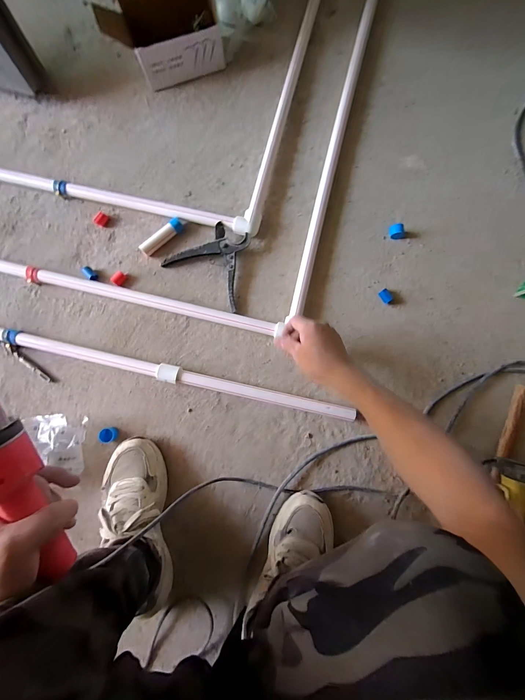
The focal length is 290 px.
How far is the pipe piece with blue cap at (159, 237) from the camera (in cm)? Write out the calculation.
Opposite edges: (142, 253), (182, 220)
Actual span across the line of sight ≈ 10.7 cm
Span in the image = √((182 - 142)² + (253 - 220)²) = 52 px
Distance from the camera = focal length × actual span / span in the image = 290 × 10.7 / 52 = 59.7 cm
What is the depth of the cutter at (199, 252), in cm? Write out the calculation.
Opposite edges: (160, 263), (236, 312)
Actual span across the line of sight ≈ 18.7 cm
Span in the image = √((236 - 160)² + (312 - 263)²) = 90 px
Distance from the camera = focal length × actual span / span in the image = 290 × 18.7 / 90 = 60.3 cm
